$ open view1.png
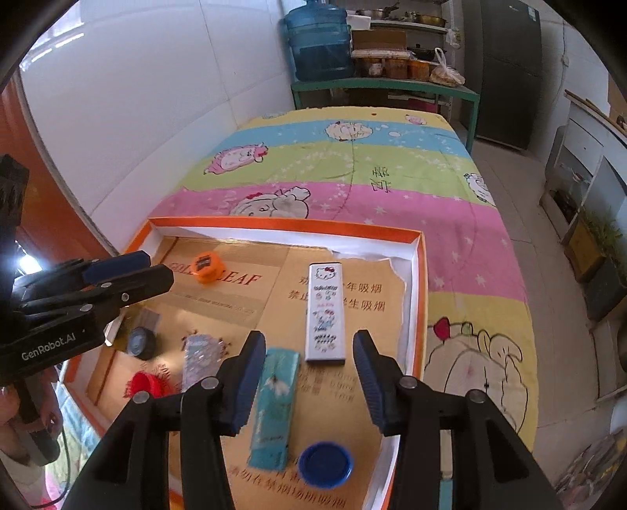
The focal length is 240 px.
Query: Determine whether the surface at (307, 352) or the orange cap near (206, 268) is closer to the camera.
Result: surface at (307, 352)
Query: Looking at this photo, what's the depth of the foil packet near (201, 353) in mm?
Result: 145
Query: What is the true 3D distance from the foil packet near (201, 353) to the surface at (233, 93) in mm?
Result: 644
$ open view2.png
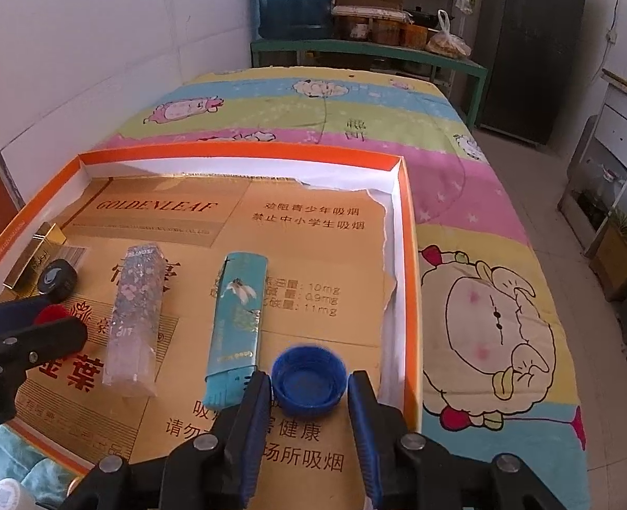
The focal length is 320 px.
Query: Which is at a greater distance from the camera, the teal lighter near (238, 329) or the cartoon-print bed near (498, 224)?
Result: cartoon-print bed
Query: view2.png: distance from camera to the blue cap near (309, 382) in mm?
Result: 126
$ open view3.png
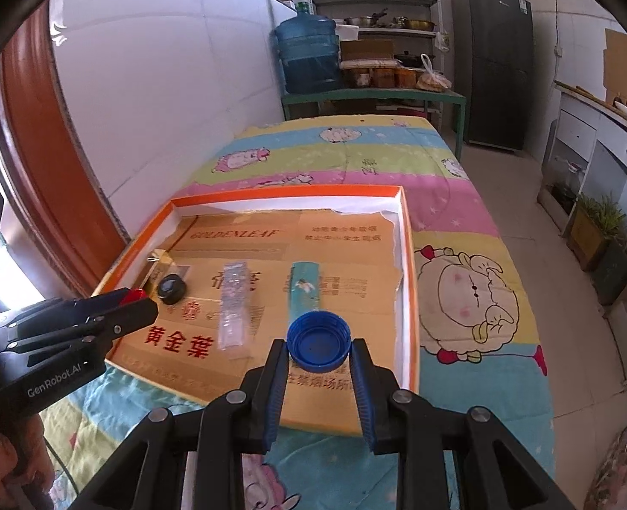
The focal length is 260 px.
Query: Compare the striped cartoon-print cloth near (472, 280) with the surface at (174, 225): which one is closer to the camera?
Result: striped cartoon-print cloth near (472, 280)
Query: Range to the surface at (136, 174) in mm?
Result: 353
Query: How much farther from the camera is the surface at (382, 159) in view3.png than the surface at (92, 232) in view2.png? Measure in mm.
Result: 187
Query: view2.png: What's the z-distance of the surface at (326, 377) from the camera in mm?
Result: 126
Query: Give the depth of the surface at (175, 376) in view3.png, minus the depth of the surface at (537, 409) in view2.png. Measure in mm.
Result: 49
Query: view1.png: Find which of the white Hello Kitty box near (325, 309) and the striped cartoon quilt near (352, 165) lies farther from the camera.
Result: striped cartoon quilt
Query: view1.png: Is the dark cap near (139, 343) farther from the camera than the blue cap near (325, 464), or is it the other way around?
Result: dark cap
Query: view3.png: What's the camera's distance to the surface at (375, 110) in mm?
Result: 1647
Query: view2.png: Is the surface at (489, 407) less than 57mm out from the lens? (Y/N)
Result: N.
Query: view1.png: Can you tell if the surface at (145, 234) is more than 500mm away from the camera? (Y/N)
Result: N.
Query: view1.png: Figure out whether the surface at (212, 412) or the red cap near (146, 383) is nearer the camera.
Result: surface at (212, 412)
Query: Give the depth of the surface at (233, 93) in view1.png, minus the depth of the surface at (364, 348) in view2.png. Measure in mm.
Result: 335
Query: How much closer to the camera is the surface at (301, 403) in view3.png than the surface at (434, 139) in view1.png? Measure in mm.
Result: 191
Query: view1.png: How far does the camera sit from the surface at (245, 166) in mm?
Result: 348
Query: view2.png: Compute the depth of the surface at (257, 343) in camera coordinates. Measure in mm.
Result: 139
